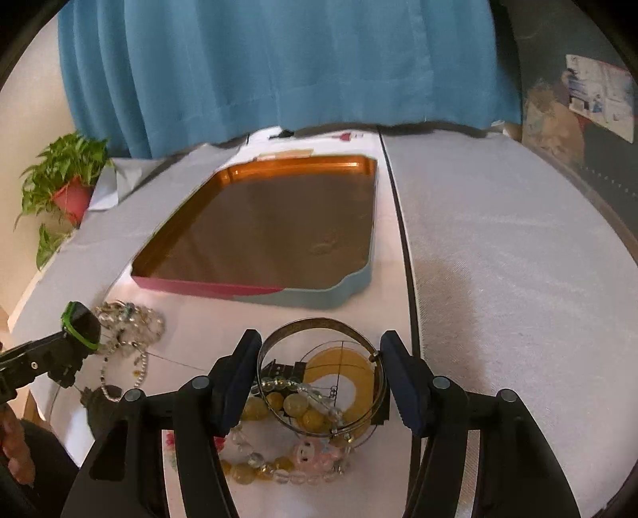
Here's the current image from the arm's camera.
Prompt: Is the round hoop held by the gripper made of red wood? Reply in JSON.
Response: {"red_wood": false, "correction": "the hoop is shiny and metallic-looking, not red wood"}

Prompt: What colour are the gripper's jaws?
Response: The gripper's jaws are black.

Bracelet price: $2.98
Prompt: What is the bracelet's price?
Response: $2.98

Prompt: I'm trying to tell which is farther from the camera, the blue curtain at (279,60) or the grey cloth at (499,259).
Response: The blue curtain sits farther back.

Prompt: What's the z-distance of the spot at (260,330) from the camera?
Response: About 158 mm.

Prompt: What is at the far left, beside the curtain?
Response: a potted plant

